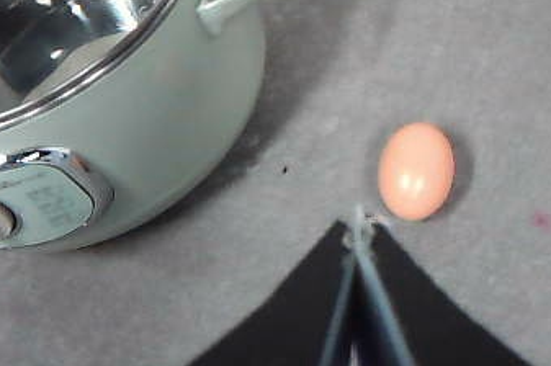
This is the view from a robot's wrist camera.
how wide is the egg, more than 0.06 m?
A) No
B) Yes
A

